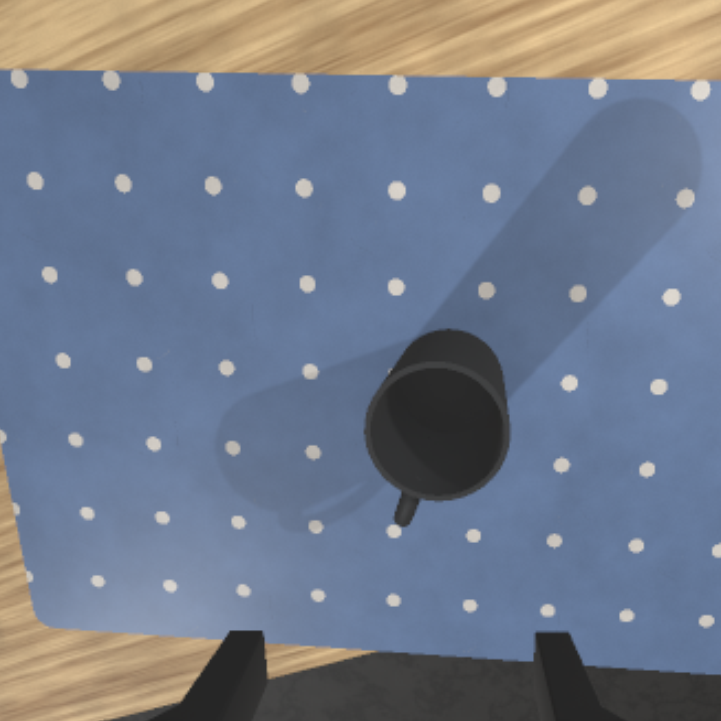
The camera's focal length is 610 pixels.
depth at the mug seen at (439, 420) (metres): 0.391
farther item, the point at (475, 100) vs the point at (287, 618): point at (287, 618)
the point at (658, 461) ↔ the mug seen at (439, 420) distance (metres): 0.144
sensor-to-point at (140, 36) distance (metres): 0.388
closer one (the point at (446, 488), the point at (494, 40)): point at (446, 488)
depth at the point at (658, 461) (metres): 0.372
